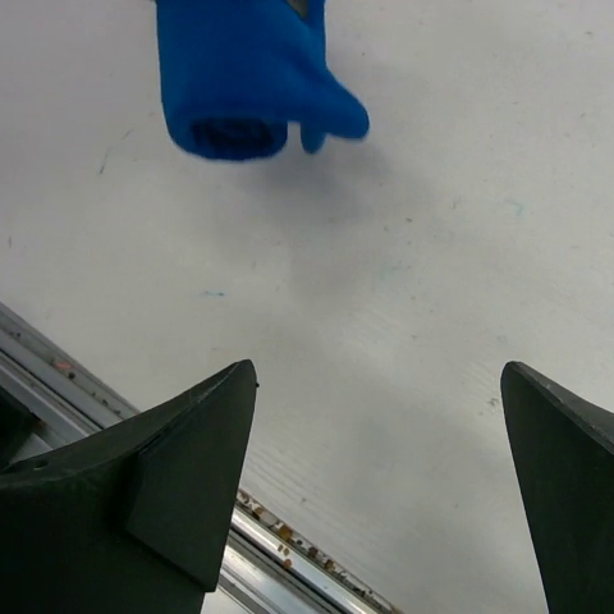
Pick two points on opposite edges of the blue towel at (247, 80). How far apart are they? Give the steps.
Actual span ~ 7.9 cm
Edges: (161, 80), (335, 80)
Span in the image = 335 - 161 = 174 px
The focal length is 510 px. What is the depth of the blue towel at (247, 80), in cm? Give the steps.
Depth = focal length * actual span / span in the image = 510 * 7.9 / 174 = 23.2 cm
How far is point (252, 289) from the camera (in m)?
0.316
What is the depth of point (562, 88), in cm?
33.4
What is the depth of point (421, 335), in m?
0.292
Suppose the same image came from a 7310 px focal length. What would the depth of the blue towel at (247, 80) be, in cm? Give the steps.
Depth = focal length * actual span / span in the image = 7310 * 7.9 / 174 = 331.9 cm
